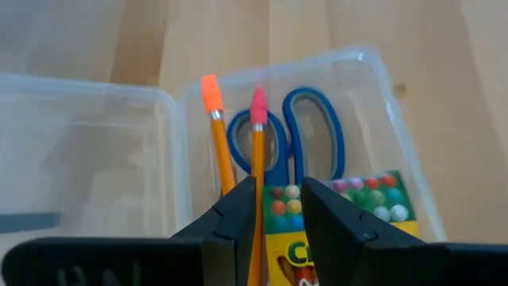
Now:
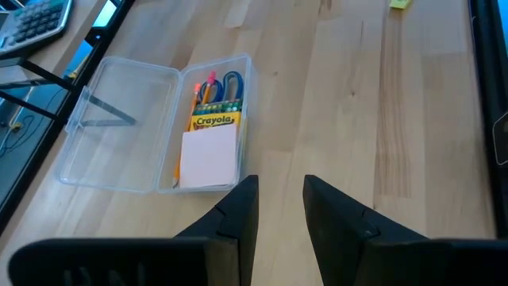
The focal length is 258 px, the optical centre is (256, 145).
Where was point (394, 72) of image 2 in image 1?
out of view
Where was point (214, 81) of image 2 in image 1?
[267, 115]
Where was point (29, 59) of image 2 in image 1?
out of view
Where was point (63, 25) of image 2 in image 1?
out of view
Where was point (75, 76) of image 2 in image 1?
out of view
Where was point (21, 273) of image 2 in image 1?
on the gripper
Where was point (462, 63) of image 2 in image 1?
out of view
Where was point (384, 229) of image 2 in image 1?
on the gripper
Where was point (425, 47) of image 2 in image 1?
out of view
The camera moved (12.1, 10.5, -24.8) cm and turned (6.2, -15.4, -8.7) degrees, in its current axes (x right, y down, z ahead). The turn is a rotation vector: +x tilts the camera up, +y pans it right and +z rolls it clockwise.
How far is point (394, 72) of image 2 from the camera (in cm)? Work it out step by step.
Same point in image 1: out of view, so can't triangulate
Estimated depth: about 32.7 cm
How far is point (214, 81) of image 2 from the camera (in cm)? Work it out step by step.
Same point in image 1: (267, 115)
Lens distortion: small
With the camera's turn undone = (267, 115) rotated by (-6.2, 15.4, 8.7) degrees = (341, 150)
Disparity in x = 341 - 214 = 127 px
Pixels from centre = 341 - 256 = 85 px
Depth = (focal length * move right - pixels from centre * move ahead) / disparity = (258 * 12.1 - 85 * (-24.8)) / 127 = (3121.8 - (-2108)) / 127 = 5229.8 / 127 = 41.2 cm
